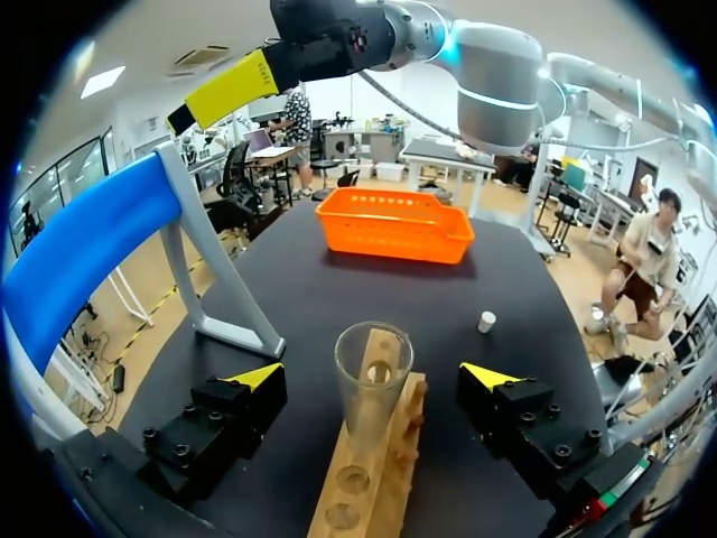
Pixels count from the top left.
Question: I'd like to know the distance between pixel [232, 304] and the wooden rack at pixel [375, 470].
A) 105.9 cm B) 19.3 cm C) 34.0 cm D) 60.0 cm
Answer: C

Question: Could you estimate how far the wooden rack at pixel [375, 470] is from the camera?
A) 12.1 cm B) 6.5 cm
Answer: A

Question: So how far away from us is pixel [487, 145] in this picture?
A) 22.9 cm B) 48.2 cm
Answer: A

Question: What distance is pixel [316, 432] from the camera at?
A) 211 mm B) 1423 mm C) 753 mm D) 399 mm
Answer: A

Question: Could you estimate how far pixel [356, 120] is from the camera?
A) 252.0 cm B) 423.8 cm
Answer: B

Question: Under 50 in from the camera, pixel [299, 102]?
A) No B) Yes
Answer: A

